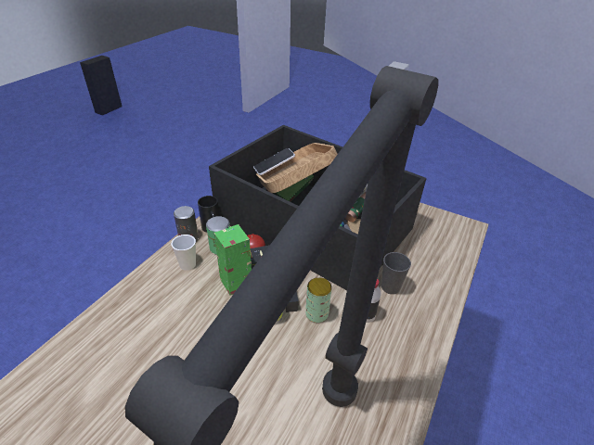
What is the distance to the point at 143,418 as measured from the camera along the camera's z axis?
328 mm

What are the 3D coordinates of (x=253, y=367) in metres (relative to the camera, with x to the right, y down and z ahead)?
(-0.110, 0.369, 1.034)

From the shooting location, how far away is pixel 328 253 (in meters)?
1.206

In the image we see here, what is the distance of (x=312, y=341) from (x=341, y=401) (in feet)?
0.628

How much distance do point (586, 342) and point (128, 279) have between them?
2.256m

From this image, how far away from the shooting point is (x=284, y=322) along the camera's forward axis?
1.144m

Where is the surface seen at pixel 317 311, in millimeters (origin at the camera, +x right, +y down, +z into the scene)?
(57, 244, 1111)

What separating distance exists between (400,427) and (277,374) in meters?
0.311

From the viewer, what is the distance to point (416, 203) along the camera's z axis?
53.64 inches

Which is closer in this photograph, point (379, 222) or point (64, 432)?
point (379, 222)

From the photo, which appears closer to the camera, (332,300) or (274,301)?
(274,301)

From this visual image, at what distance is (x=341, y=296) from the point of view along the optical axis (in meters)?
1.223

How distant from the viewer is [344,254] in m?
1.163

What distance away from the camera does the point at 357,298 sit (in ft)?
2.477

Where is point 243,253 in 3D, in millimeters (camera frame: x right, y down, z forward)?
(-149, 87, 1140)

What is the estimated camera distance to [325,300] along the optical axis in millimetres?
1087

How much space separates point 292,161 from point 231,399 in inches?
49.53

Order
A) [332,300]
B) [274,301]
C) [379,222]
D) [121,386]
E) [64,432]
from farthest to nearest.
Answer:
1. [332,300]
2. [121,386]
3. [64,432]
4. [379,222]
5. [274,301]

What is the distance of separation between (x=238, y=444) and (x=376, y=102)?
77.2cm

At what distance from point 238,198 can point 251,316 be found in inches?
39.42

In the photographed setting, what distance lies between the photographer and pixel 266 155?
5.171 feet

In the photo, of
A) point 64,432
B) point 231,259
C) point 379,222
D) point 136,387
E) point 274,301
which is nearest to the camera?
point 136,387

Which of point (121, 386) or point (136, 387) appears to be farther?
point (121, 386)
